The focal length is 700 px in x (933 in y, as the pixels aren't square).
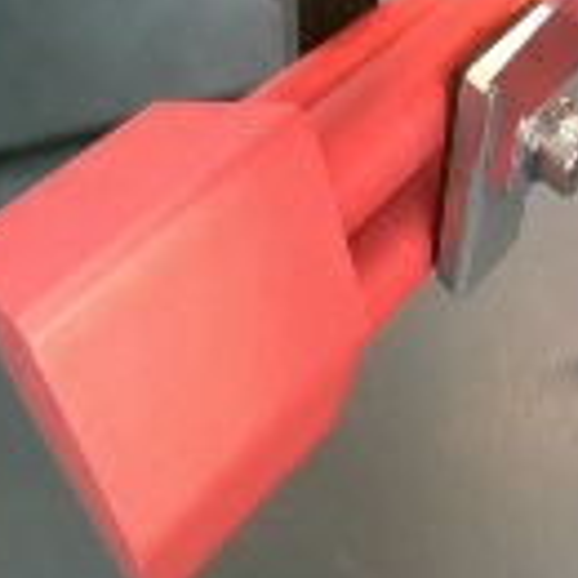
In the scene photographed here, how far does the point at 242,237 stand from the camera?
3.92 inches

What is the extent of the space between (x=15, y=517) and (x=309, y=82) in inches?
6.83

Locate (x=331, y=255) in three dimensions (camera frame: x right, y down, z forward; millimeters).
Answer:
(7, -4, 108)

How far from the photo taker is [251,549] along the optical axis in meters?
0.23

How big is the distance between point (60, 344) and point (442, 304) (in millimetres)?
208

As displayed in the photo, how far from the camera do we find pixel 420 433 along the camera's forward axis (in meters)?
0.25

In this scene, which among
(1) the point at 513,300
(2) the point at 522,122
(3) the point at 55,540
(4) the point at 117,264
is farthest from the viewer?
(1) the point at 513,300

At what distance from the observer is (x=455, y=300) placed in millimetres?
275

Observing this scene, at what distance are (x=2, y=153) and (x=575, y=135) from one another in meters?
0.28

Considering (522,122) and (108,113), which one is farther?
(108,113)

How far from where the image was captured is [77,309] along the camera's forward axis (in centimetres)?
8.8

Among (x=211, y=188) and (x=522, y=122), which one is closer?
(x=211, y=188)

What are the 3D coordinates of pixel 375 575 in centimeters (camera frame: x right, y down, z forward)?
(2.9, 7.1, 22.7)

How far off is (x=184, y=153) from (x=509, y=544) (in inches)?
6.70

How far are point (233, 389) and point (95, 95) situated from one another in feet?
0.82

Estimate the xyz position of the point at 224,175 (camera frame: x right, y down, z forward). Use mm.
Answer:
(-9, -12, 97)

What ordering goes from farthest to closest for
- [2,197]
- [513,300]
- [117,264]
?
[2,197], [513,300], [117,264]

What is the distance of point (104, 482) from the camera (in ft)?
0.31

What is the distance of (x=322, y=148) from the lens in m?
0.12

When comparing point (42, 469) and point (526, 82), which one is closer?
point (526, 82)

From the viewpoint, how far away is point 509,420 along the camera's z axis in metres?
0.25

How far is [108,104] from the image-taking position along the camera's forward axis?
12.93 inches
